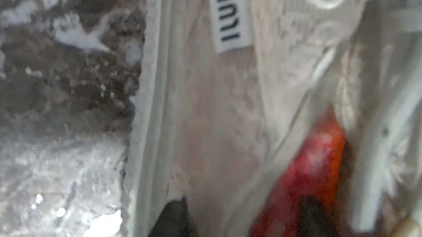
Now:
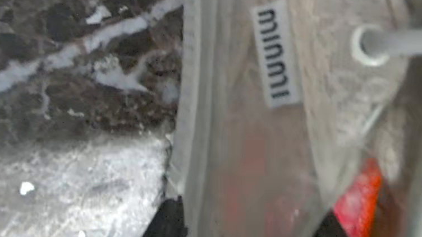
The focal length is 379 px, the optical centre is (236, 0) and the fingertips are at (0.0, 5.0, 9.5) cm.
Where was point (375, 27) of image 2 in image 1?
out of view
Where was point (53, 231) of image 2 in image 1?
[9, 193]
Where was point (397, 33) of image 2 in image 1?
out of view
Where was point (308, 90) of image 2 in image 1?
[260, 33]
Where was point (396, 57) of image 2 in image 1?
out of view
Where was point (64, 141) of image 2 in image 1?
[21, 100]
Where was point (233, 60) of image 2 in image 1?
[189, 8]
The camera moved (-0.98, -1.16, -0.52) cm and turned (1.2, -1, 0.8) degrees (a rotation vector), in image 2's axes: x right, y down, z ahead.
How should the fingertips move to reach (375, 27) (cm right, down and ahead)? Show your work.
Match in image 1: out of view, so can't triangulate
Estimated depth ≈ 8.9 cm
Right of the camera = (x − centre x) × depth / focal length = (375 − 236) × 8.9 / 379 = 3.3 cm
Down from the camera = (y − centre y) × depth / focal length = (27 − 0) × 8.9 / 379 = 0.6 cm
From the fingertips = (right, down, depth) − fingertips = (3.3, 0.6, 8.9) − (0.0, 5.0, 9.5) = (3.3, -4.4, -0.6) cm
Between the fingers? no
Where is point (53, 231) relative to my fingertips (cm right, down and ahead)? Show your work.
Match in image 1: (9, 193)
Lens distortion: small
With the camera's turn undone = (9, 193) rotated by (-1.2, 1, -0.8) degrees = (18, 204)
Shift in x = 18 − 53 = -35 px
Pixels from centre = 18 − 236 = -218 px
Depth = (focal length × move right − pixels from centre × move ahead) / shift = (379 × (-0.98) − (-218) × (-0.52)) / (-35) = (-371.42 − 113.36) / (-35) = -484.78 / (-35) = 13.9 cm
Right of the camera ≈ -6.7 cm
Down from the camera ≈ 8.0 cm
From the fingertips = (right, down, depth) − fingertips = (-6.7, 8.0, 13.9) − (0.0, 5.0, 9.5) = (-6.7, 3.0, 4.4) cm
Between the fingers? no
